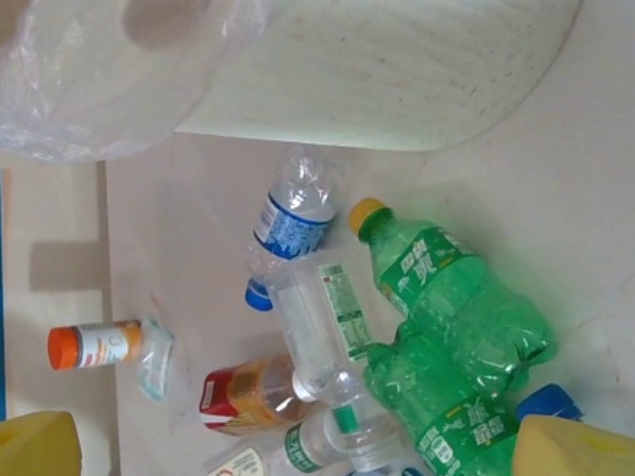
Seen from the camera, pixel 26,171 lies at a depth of 81.8 centimeters.
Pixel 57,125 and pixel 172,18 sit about 5.7 centimeters from each other.
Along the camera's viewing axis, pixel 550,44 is 33.7 centimeters out.
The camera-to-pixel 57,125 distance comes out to 19.6 centimeters.
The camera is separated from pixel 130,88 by 19.7 centimeters.
